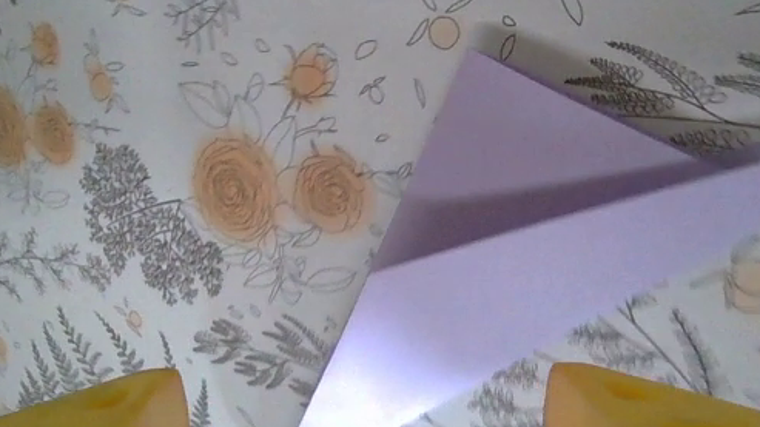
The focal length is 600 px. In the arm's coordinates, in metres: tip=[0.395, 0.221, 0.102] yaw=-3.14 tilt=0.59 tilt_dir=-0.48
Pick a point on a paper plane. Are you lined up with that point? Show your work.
Paper plane: at (544, 211)
Where the gripper would land: (517, 251)
Error right in the image ≈ 0.006 m
Error up in the image ≈ 0.010 m
Image right, in the arm's axes = (cos(yaw), sin(yaw)) = (cos(-3.14), sin(-3.14)) = (-1.000, -0.002)
Image up, in the arm's axes = (-sin(yaw), cos(yaw)) = (0.002, -1.000)
Move = error right × image right + error up × image up = 0.006 × (-1.000, -0.002) + 0.010 × (0.002, -1.000) = (-0.006, -0.010) m
Goal = tip + move = (0.395, 0.221) + (-0.006, -0.010) = (0.389, 0.211) m
Distance to move = √((-0.006)² + (-0.010)²) = 0.012 m
Lined up (within 0.02 m)? 0.012 < 0.02, so yes
